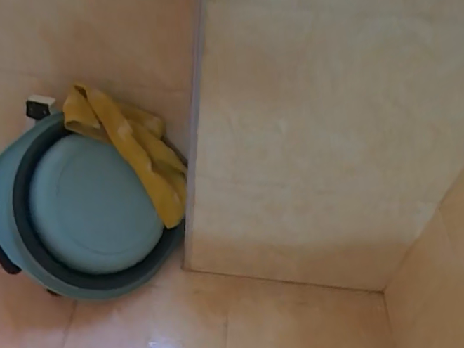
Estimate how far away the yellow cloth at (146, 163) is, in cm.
86.4
